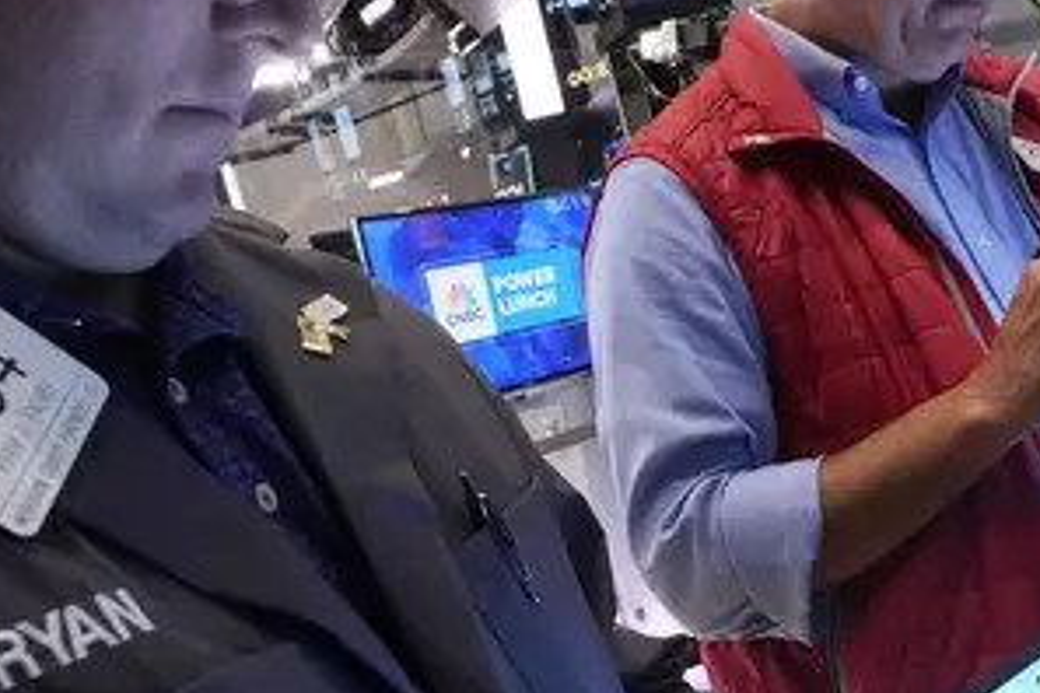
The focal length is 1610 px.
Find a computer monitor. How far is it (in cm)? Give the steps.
Pixel: (495, 281)
Edges: (362, 218), (590, 337)
Apparent span = √((590 − 362)² + (337 − 218)²) = 257 px
Physical span ≈ 45.1 cm
Depth = focal length × physical span / apparent span = 1610 × 45.1 / 257 = 282.5 cm
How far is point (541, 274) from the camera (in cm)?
290.1
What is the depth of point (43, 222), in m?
0.59
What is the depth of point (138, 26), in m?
0.59
